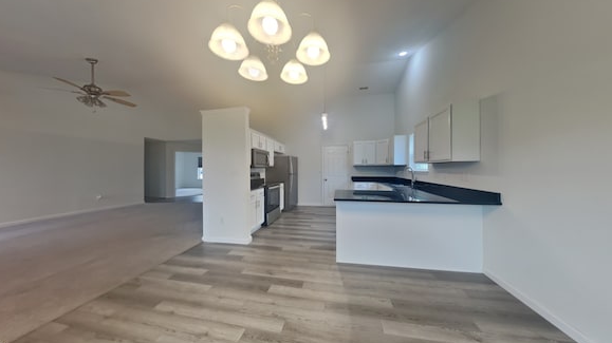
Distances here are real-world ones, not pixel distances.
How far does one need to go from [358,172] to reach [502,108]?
496cm

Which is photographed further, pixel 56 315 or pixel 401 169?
pixel 401 169

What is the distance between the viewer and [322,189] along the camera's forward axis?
7326 mm

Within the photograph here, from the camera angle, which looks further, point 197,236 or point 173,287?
point 197,236

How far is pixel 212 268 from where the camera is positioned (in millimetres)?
2798

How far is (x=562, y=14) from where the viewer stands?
1.64m

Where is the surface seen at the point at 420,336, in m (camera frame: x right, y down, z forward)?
(0.85, 1.22, 1.59)

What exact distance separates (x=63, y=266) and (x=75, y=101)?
200 inches

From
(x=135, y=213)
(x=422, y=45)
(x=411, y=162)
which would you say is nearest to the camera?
(x=422, y=45)

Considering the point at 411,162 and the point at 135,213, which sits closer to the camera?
the point at 411,162

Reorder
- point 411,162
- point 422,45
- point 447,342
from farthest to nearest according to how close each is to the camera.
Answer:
point 411,162 → point 422,45 → point 447,342

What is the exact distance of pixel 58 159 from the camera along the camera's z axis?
5.76m

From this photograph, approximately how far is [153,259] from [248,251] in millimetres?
1279

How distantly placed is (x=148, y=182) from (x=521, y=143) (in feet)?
37.8

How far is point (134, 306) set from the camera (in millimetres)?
2006

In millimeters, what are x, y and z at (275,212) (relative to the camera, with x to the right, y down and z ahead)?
(-737, 1012, 5368)

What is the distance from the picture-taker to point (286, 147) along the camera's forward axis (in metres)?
7.51

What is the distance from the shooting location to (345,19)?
9.84 ft

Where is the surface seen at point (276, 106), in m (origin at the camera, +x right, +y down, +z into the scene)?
(-0.89, -1.98, 6.78)

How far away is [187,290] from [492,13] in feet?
14.4

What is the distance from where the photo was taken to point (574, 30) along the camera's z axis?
1.55 metres

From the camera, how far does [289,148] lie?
7.52 m

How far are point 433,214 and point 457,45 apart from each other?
7.83 feet
